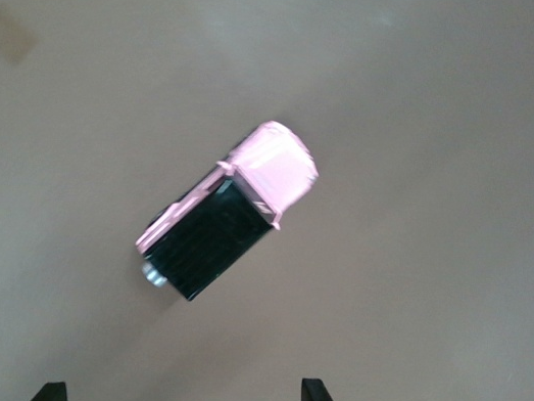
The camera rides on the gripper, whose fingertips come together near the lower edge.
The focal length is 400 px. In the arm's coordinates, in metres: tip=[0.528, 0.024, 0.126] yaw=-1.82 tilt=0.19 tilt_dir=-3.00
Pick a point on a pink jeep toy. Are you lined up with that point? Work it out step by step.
Pink jeep toy: at (206, 229)
Where the gripper would land: (184, 300)
Error right in the picture: about 0.016 m
Error up in the picture: about 0.044 m
Picture right, in the arm's axes = (cos(yaw), sin(yaw)) = (cos(-1.82), sin(-1.82)) = (-0.247, -0.969)
Picture up, in the arm's axes = (-sin(yaw), cos(yaw)) = (0.969, -0.247)
Move = error right * picture right + error up * picture up = 0.016 * (-0.247, -0.969) + 0.044 * (0.969, -0.247) = (0.039, -0.026) m
Target = tip + move = (0.528, 0.024) + (0.039, -0.026) = (0.567, -0.002) m
Distance to move = sqrt(0.039^2 + (-0.026)^2) = 0.047 m
Lined up (within 0.02 m)? 0.047 >= 0.02, so no
